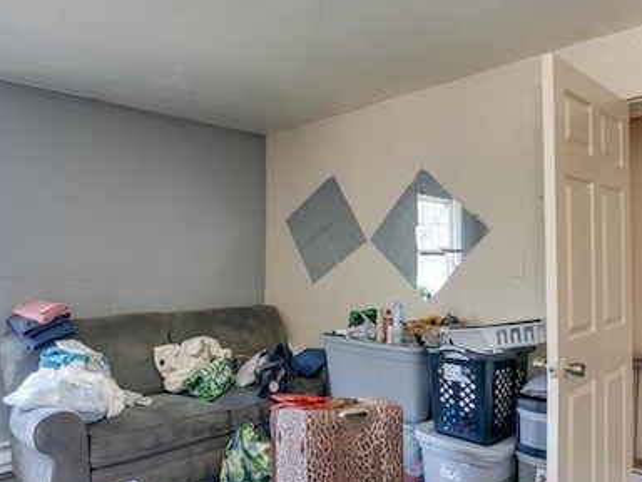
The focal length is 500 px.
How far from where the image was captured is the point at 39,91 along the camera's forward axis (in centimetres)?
307

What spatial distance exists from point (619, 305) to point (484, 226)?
0.86 meters

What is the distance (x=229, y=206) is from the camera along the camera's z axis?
13.9 ft

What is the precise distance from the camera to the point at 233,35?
249cm

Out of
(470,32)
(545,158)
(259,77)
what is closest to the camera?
(545,158)

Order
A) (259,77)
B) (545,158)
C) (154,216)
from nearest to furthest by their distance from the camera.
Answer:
(545,158), (259,77), (154,216)

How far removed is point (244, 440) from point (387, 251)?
1.64 m

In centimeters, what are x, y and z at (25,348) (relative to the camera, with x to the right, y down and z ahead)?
(-175, 64, 274)

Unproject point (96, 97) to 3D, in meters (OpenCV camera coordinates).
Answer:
(-1.59, -1.01, 3.32)

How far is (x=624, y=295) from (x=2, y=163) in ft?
11.5

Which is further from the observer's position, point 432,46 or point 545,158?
point 432,46

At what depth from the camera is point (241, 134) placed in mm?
4339

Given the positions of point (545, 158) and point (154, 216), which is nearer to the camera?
point (545, 158)

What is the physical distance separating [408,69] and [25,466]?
3.17m

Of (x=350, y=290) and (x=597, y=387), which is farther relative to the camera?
(x=350, y=290)

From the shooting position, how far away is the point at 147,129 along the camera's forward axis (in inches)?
144

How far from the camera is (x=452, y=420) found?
2.68 meters

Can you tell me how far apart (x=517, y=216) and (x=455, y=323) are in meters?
0.72

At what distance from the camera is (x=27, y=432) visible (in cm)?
226

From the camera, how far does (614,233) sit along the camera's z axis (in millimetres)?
2474

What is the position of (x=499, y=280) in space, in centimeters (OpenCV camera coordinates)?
(102, 23, 310)

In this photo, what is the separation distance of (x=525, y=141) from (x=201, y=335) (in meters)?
2.50

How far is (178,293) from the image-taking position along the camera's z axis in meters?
3.82
